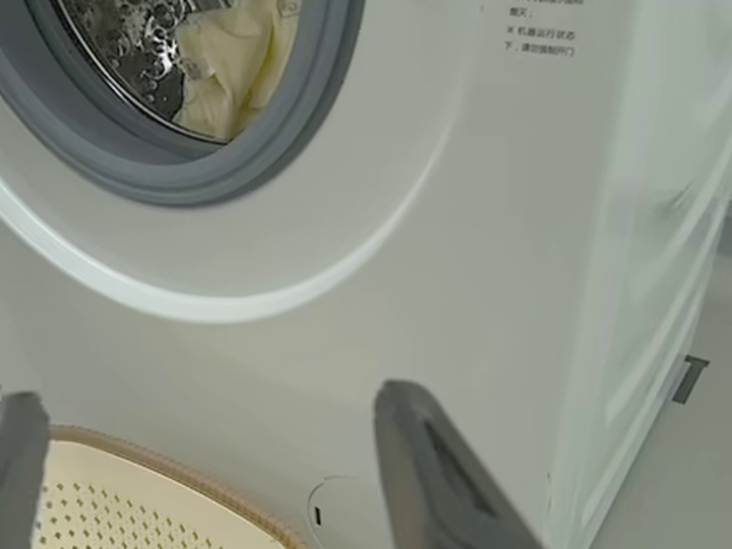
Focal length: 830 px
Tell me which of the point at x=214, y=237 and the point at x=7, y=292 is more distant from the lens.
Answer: Between the point at x=7, y=292 and the point at x=214, y=237, the one that lies farther from the camera is the point at x=7, y=292.
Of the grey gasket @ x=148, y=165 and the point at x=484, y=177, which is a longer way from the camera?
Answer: Seen from the camera, of the grey gasket @ x=148, y=165 and the point at x=484, y=177 the further one is the grey gasket @ x=148, y=165.
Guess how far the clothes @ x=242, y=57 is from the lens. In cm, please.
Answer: The clothes @ x=242, y=57 sits 55.6 centimetres from the camera.
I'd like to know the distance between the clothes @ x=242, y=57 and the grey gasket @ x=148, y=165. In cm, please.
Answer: The vector from the clothes @ x=242, y=57 to the grey gasket @ x=148, y=165 has a length of 10.0 centimetres.
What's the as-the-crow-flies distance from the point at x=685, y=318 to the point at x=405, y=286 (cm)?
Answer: The distance of the point at x=685, y=318 from the point at x=405, y=286 is about 36.0 centimetres.
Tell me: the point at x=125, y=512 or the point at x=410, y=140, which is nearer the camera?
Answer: Of the point at x=125, y=512 and the point at x=410, y=140, the lower depth value goes to the point at x=410, y=140.
